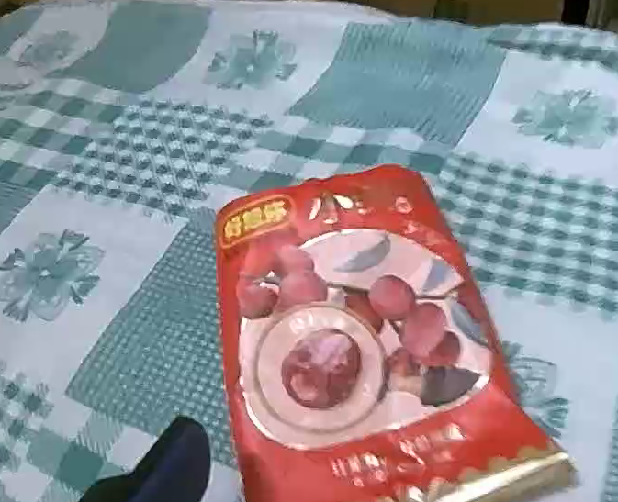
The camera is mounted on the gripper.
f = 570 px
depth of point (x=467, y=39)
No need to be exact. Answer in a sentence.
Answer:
The distance from the camera to point (x=467, y=39) comes out to 0.26 m.
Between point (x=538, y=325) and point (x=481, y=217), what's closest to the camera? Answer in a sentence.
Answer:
Of the two, point (x=538, y=325) and point (x=481, y=217), the one nearest the camera is point (x=538, y=325).
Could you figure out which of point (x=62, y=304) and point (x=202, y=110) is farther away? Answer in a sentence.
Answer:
Of point (x=62, y=304) and point (x=202, y=110), the more distant from the viewpoint is point (x=202, y=110).
